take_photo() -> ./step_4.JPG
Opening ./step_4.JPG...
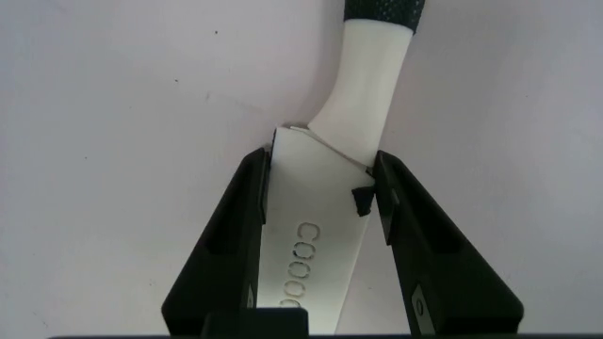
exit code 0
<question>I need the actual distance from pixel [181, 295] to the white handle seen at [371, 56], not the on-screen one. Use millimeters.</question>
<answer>89mm</answer>
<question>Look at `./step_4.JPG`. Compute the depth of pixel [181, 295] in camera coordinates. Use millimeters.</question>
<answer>68mm</answer>
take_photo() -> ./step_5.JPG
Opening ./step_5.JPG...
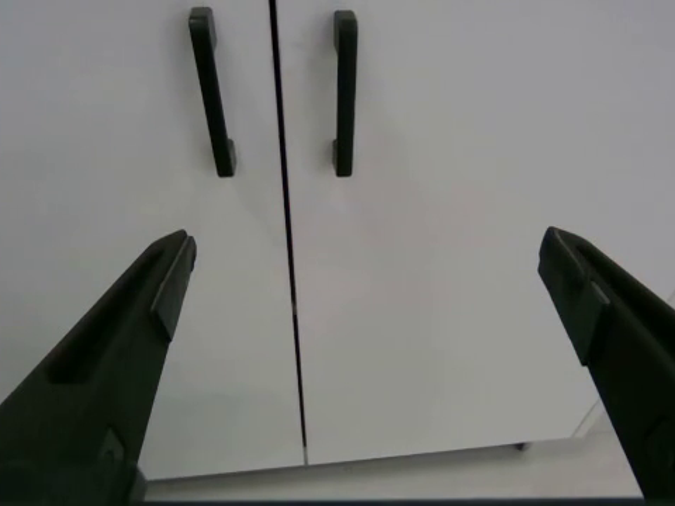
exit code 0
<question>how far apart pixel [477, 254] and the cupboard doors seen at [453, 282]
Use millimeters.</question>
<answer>37mm</answer>
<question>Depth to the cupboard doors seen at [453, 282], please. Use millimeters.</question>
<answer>438mm</answer>
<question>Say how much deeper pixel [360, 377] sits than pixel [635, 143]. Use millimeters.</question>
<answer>177mm</answer>
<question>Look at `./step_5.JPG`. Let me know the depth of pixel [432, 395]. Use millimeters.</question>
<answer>577mm</answer>
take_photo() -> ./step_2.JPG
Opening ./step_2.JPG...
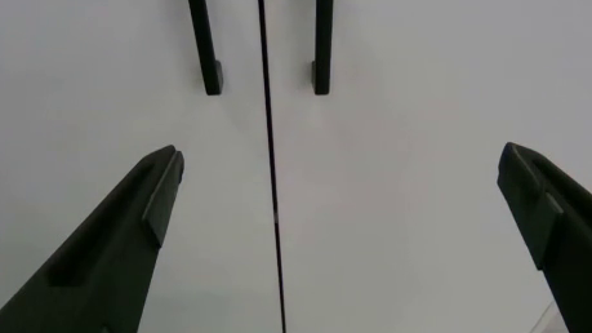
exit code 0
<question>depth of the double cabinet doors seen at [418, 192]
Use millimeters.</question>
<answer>434mm</answer>
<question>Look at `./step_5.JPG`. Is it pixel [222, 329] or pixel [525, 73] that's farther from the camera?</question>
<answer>pixel [222, 329]</answer>
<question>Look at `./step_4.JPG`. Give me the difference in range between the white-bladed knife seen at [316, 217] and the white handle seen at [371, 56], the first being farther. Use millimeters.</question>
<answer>20mm</answer>
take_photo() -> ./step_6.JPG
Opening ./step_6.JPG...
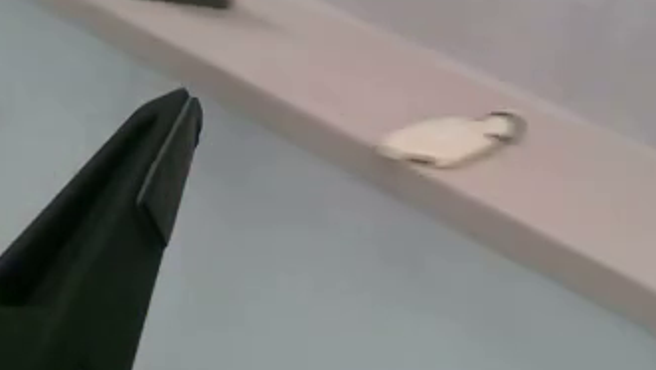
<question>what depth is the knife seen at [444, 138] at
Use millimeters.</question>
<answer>363mm</answer>
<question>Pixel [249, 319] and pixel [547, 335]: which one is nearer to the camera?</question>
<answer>pixel [547, 335]</answer>
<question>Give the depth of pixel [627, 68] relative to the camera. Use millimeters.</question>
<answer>809mm</answer>
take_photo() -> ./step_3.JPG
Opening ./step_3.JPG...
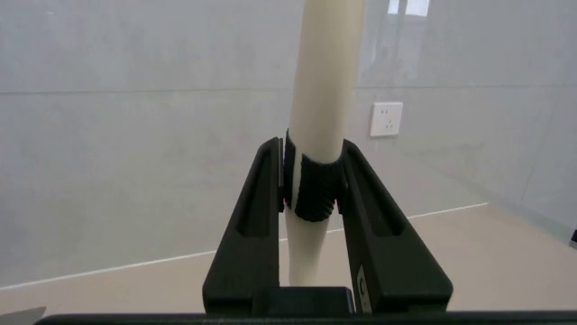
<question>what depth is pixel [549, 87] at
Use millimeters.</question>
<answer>931mm</answer>
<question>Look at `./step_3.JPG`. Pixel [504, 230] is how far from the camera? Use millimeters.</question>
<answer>879mm</answer>
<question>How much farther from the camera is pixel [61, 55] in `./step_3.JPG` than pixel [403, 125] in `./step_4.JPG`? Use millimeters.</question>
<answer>364mm</answer>
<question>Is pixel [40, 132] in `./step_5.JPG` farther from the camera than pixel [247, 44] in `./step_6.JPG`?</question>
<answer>no</answer>
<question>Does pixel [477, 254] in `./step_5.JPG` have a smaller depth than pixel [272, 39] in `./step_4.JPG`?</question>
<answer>no</answer>
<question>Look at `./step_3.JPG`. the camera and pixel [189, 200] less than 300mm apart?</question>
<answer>no</answer>
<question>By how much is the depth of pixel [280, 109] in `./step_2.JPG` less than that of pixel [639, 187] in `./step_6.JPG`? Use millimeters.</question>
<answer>122mm</answer>
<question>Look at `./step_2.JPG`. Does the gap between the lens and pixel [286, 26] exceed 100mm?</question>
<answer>yes</answer>
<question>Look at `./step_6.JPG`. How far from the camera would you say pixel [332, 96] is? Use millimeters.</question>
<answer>422mm</answer>
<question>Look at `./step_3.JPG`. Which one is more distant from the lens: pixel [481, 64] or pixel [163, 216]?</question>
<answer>pixel [481, 64]</answer>
